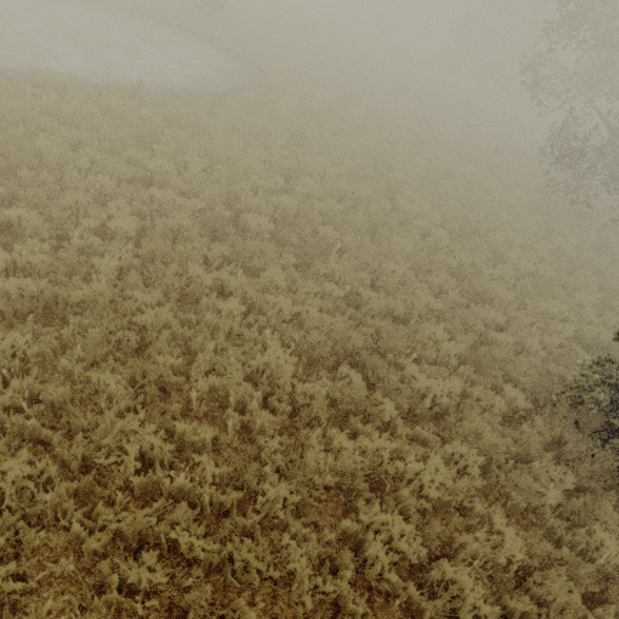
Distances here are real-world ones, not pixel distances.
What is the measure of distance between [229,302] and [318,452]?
2.98 metres

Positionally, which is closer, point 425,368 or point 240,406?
point 240,406

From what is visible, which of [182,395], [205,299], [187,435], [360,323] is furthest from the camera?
[360,323]

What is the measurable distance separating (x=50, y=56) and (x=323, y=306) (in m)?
14.6

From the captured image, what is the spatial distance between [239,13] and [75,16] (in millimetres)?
18621

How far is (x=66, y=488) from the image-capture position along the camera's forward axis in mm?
4387

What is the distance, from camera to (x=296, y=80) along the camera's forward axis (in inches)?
981

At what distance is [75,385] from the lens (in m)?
5.80

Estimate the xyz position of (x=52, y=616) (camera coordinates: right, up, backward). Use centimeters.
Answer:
(-234, -280, -371)

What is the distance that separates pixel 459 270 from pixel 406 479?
7949 mm

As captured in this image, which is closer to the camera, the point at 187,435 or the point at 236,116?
the point at 187,435

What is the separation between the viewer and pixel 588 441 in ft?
27.3

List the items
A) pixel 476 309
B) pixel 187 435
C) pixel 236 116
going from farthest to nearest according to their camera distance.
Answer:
1. pixel 236 116
2. pixel 476 309
3. pixel 187 435

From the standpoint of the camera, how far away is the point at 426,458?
663 cm

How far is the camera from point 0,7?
1893 cm

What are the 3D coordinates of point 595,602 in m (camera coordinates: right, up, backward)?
(3.83, -3.96, -6.04)

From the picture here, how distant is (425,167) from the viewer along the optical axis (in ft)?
65.3

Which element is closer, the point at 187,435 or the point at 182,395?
the point at 187,435

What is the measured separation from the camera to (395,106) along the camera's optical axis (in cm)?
2743

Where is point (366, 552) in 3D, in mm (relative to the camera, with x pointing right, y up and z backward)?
(633, -2729, -4903)

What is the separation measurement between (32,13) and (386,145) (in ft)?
51.8

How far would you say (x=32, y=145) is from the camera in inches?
383
